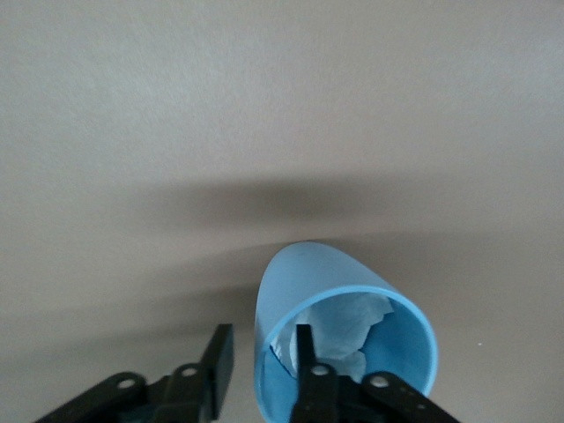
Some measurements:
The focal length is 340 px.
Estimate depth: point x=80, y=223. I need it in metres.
~0.211 metres.
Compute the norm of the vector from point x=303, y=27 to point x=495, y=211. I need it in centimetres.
~18.7 centimetres.
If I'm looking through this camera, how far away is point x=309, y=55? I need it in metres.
~0.208 metres.
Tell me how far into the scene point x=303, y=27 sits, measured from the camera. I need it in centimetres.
~20.4 centimetres.
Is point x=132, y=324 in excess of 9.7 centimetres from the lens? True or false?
True.
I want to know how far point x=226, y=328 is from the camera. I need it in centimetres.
~15.6 centimetres.
